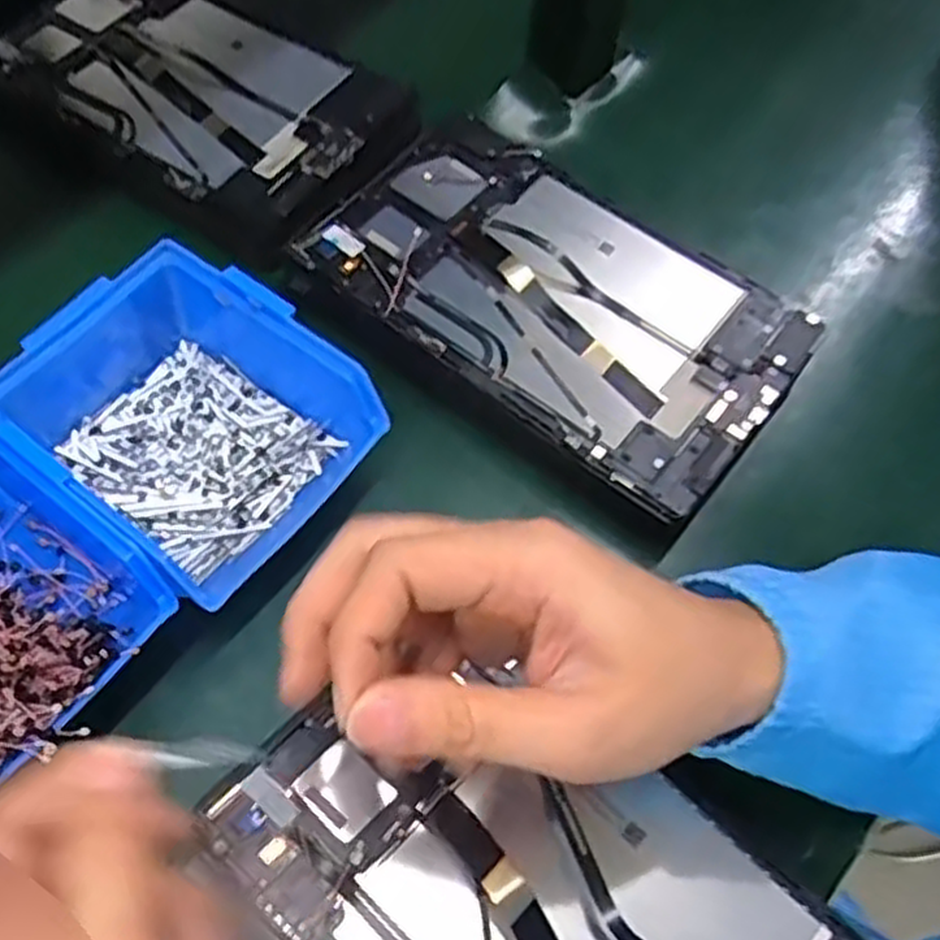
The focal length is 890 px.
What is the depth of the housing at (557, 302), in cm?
46.3
